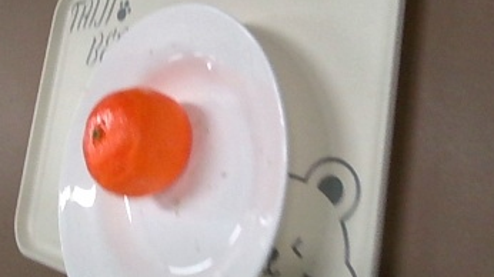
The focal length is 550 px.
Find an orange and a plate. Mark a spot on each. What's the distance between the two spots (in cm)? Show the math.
Orange: pixel (139, 127), depth ≈ 34.3 cm
Plate: pixel (163, 266), depth ≈ 37.1 cm
Difference in the image plane ≈ 9.5 cm
Depth difference = 37.1 − 34.3 = 2.8 cm
Distance = √(difference in the image plane² + depth difference²) = √(9.5² + 2.8²) = 9.9 cm
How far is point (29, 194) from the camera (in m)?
0.531
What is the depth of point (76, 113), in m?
0.461
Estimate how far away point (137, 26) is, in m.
0.411
